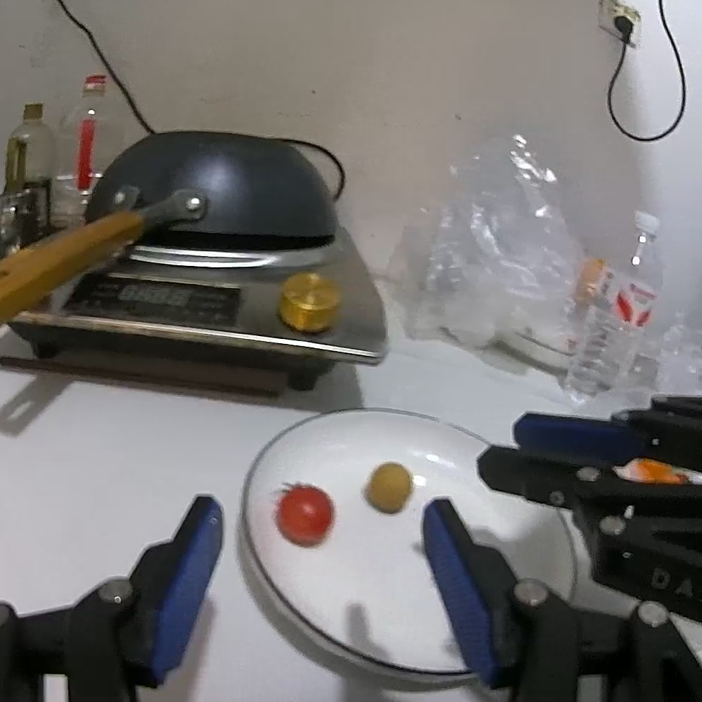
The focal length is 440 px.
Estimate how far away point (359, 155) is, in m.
0.596
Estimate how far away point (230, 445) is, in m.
0.276
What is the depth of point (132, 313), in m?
0.269
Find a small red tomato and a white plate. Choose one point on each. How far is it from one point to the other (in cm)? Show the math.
Small red tomato: at (305, 515), depth ≈ 19.6 cm
White plate: at (364, 595), depth ≈ 18.7 cm
Offset in the image plane ≈ 4.6 cm
Depth offset = 19.6 − 18.7 = 0.9 cm
Distance = √(offset in the image plane² + depth offset²) = √(4.6² + 0.9²) = 4.7 cm
